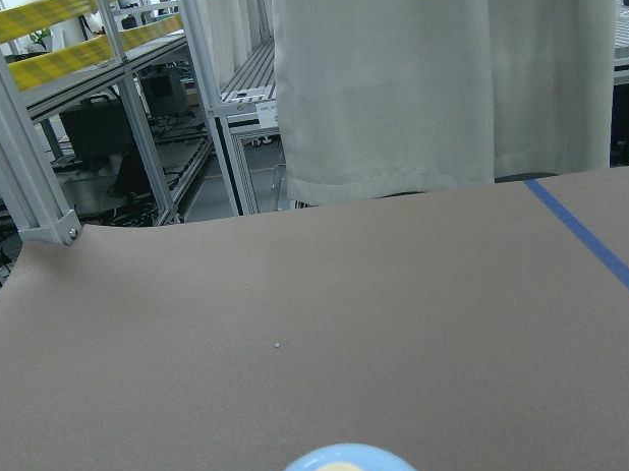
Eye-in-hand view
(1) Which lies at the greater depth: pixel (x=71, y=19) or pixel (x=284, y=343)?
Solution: pixel (x=71, y=19)
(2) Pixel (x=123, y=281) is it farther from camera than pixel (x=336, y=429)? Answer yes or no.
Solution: yes
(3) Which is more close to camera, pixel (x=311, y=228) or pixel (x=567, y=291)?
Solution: pixel (x=567, y=291)
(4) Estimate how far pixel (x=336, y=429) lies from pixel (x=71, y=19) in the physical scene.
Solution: around 206.7 cm
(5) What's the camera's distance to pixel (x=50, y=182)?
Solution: around 37.4 cm
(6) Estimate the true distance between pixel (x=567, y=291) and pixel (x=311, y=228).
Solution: around 18.0 cm
